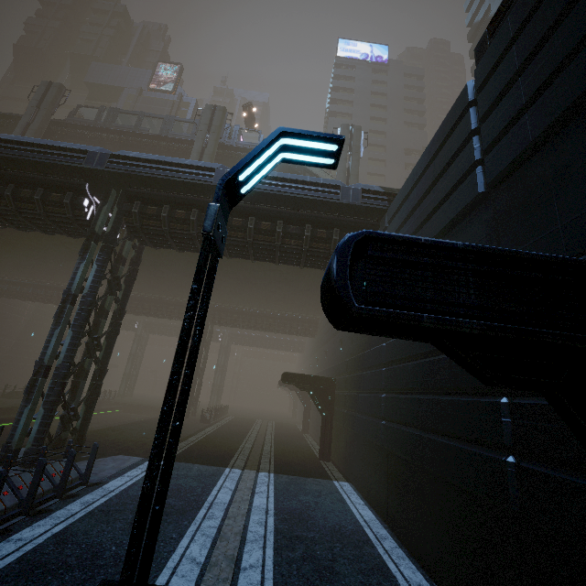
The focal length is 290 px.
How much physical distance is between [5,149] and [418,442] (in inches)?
809

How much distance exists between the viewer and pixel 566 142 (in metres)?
4.74

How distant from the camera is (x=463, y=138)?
7477 mm

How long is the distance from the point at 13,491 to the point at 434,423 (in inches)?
418

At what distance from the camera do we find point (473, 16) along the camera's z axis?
119 ft

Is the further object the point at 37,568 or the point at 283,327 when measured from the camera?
the point at 283,327

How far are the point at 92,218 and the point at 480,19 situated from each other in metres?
46.9

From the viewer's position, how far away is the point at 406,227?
34.8ft

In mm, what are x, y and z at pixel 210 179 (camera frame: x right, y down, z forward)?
(-3873, -5286, 13695)

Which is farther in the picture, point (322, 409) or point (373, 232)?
point (322, 409)

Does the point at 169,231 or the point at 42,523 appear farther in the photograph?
the point at 169,231

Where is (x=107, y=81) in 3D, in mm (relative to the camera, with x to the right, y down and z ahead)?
(-32827, -37528, 51875)

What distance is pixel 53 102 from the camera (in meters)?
28.8

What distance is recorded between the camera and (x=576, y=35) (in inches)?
180

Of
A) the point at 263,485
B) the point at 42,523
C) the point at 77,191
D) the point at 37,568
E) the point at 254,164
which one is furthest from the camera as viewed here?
the point at 77,191

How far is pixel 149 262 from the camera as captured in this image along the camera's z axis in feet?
75.5

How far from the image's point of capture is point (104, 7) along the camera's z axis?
67.1 meters

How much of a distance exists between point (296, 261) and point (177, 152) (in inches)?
944

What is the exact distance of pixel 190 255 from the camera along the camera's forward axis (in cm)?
2073

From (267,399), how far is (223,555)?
62.6 meters

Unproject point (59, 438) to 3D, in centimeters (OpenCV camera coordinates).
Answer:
(-1040, 648, 1308)

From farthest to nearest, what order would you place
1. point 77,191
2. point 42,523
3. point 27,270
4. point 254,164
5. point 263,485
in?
1. point 27,270
2. point 77,191
3. point 263,485
4. point 42,523
5. point 254,164

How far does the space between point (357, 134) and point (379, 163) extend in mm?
20684
